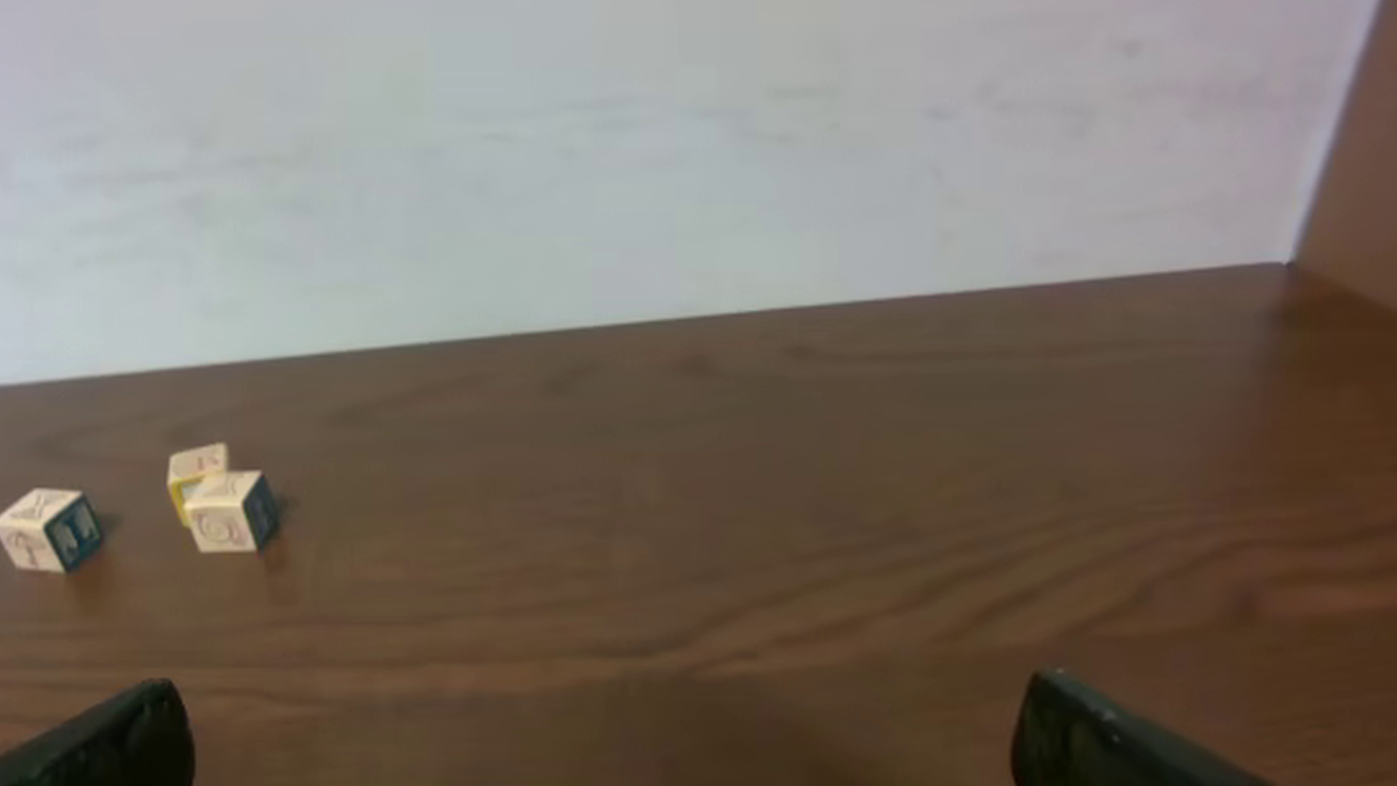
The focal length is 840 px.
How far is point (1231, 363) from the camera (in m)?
0.495
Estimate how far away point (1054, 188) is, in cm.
58.2
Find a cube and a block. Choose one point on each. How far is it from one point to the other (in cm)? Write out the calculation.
Cube: pixel (229, 499), depth ≈ 40.1 cm
Block: pixel (47, 527), depth ≈ 39.9 cm
Gap across the image ≈ 8.9 cm
Depth gap = 40.1 - 39.9 = 0.2 cm
Total distance = √(gap across the image² + depth gap²) = √(8.9² + 0.2²) = 8.9 cm
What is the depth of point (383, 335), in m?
0.619
